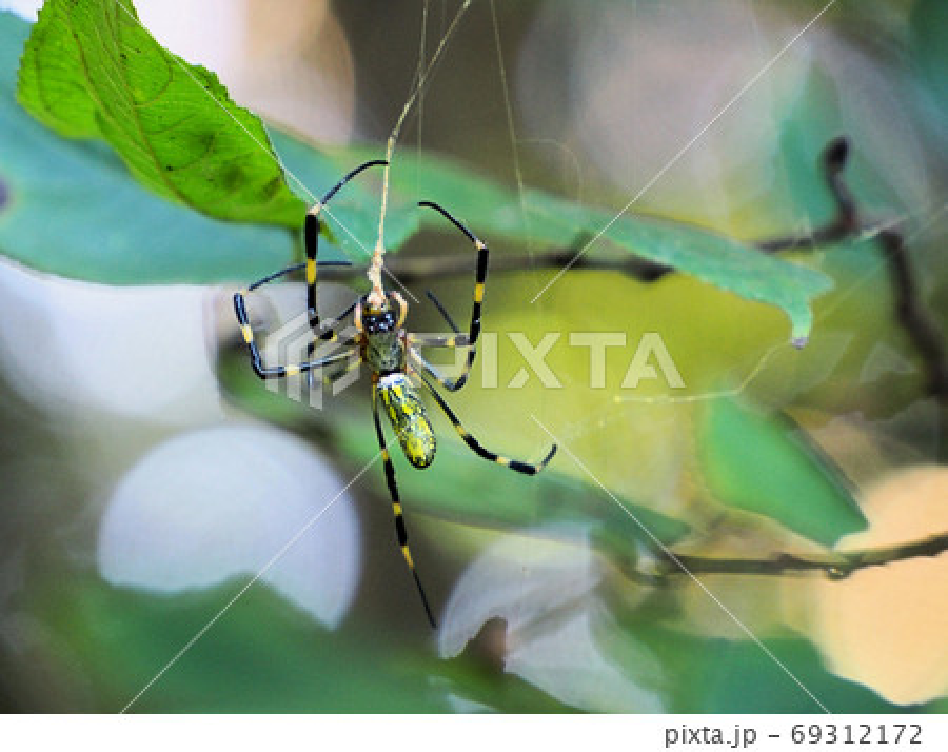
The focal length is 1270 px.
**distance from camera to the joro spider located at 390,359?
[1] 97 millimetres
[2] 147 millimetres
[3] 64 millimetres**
[2] 147 millimetres

